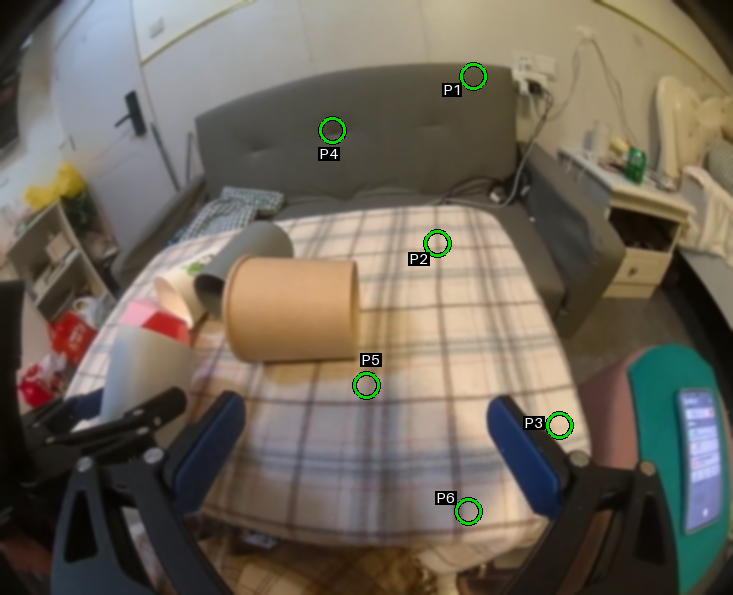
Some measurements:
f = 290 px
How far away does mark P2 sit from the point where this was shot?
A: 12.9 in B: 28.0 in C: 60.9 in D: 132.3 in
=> A
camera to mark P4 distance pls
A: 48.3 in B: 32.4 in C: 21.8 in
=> B
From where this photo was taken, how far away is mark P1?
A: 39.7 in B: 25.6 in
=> B
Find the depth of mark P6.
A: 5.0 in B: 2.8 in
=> A
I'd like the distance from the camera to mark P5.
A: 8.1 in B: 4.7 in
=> A
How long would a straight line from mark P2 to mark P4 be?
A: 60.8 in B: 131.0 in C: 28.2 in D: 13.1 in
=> C
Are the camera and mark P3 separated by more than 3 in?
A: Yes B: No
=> A
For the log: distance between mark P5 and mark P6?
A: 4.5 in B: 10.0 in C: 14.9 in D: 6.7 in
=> A
